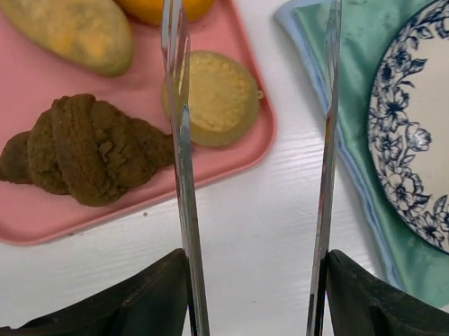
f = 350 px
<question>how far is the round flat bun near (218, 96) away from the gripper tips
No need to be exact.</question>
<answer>Distance is 0.13 metres.</answer>
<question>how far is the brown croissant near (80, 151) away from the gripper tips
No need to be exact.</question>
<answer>Distance is 0.13 metres.</answer>
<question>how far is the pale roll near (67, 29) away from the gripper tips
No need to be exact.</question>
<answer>Distance is 0.18 metres.</answer>
